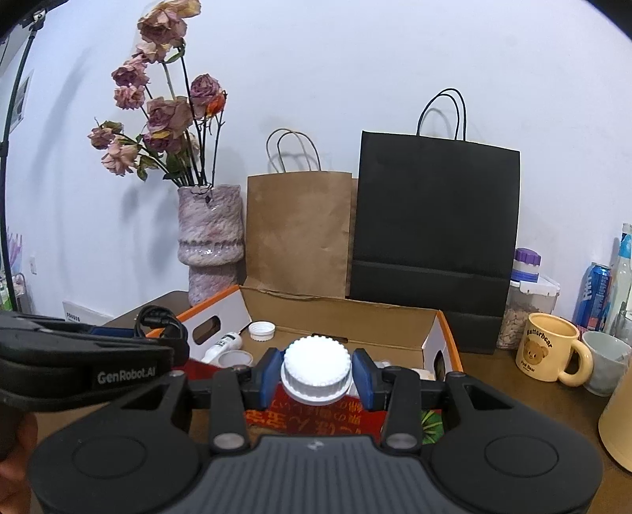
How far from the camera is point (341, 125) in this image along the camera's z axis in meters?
0.499

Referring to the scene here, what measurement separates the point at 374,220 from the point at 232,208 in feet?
0.860

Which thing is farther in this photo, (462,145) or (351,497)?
(462,145)

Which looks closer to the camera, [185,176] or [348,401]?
[348,401]

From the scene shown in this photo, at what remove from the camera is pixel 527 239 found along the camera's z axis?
1.521 ft

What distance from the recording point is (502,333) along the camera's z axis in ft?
1.389

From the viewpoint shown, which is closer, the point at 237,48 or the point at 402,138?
the point at 402,138

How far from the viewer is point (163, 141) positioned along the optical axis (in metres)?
0.391

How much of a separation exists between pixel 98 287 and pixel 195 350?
76.4 centimetres

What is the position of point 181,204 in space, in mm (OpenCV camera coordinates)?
(-253, -152, 494)

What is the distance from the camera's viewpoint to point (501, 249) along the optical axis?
37.9cm

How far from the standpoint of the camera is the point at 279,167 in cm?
55.6

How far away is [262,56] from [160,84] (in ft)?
1.018

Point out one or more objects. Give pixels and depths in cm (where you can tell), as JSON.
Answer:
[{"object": "small white tube", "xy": [224, 343], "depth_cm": 37.5}, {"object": "mug", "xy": [546, 348], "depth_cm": 32.0}, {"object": "box", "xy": [355, 312], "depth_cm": 44.7}, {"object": "loose white cap", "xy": [261, 330], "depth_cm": 45.3}, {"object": "cable", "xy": [157, 318]}]

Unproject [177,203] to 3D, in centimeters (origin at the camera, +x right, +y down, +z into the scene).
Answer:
(-34.3, -20.1, 64.4)

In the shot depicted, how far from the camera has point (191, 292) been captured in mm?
558

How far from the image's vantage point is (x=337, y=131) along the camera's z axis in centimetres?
50.5

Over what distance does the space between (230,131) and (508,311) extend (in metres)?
0.647
